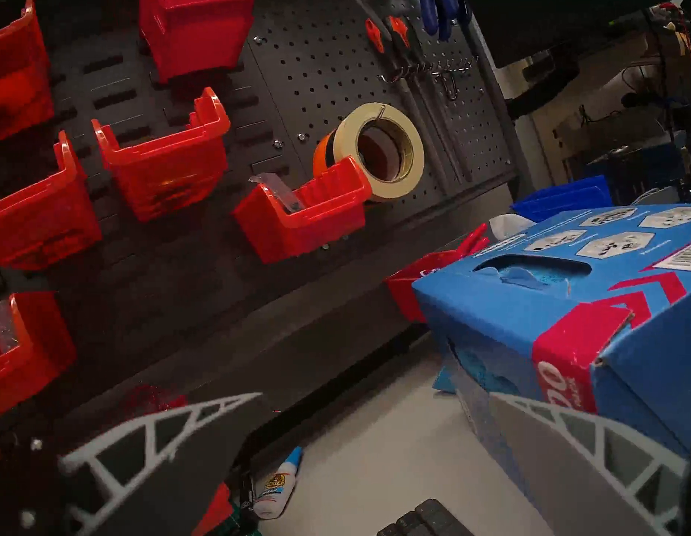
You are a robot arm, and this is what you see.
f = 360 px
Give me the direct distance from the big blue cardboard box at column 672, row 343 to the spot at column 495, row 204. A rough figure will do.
25 inches
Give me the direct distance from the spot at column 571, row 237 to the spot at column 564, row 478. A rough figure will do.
9 inches
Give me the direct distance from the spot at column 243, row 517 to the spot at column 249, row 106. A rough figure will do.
20 inches
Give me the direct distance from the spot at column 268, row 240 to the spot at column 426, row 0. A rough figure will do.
20 inches
